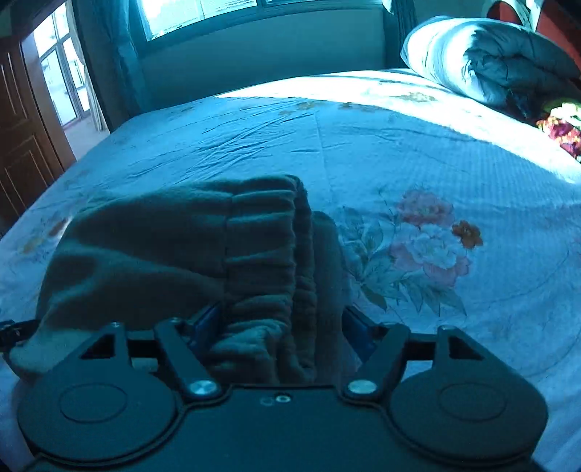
Work out how far the spot at pixel 502,159 is from the pants at 174,247. Answer in m.
About 0.413 m.
Estimate how far from the lens the pants at 174,247 is. Answer in m.
About 0.152 m.
What is the distance between the spot at pixel 174,109 and the spot at pixel 507,161, measured point to point (m)?
About 1.255 m.
